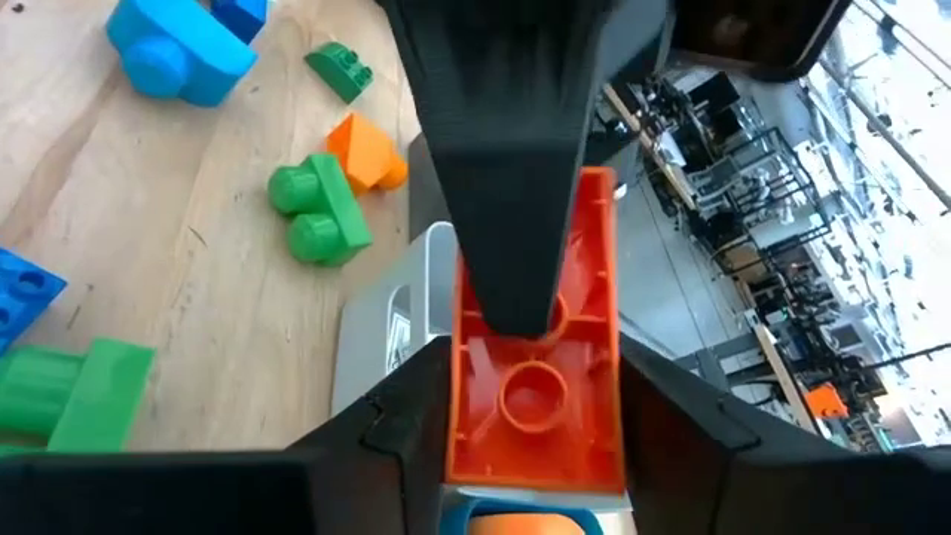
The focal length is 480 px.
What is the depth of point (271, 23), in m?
0.359
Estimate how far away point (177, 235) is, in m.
0.231
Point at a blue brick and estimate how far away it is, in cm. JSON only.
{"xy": [31, 287], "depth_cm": 16.3}
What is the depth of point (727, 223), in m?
4.729
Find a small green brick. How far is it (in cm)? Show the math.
Location: (332, 60)
Edges: (325, 82), (354, 53)
Size in pixels = √((354 - 325)² + (82 - 53)²) = 41 px
True size ≈ 3.3 cm
Depth = focal length · true size / size in pixels = 480 · 3.3 / 41 = 38.6 cm
